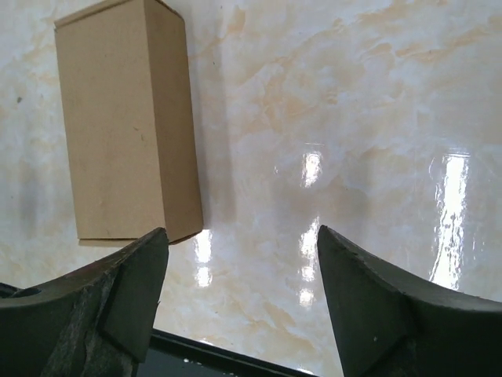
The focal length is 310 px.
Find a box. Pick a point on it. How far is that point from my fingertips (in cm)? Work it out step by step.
Where the fingertips would meet: at (243, 233), depth ≈ 14.9 cm
Box: at (122, 60), depth ≈ 22.1 cm
Ahead = object depth − fingertip depth = 22.1 − 14.9 = 7.2 cm
Right of the fingertips ≈ -8.9 cm
Down from the fingertips ≈ -11.5 cm
Distance = √(ahead² + right² + down²) = √(7.2² + (-8.9)² + (-11.5)²) = 16.2 cm
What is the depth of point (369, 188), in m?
0.216
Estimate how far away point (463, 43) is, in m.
0.189
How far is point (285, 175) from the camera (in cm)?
23.7
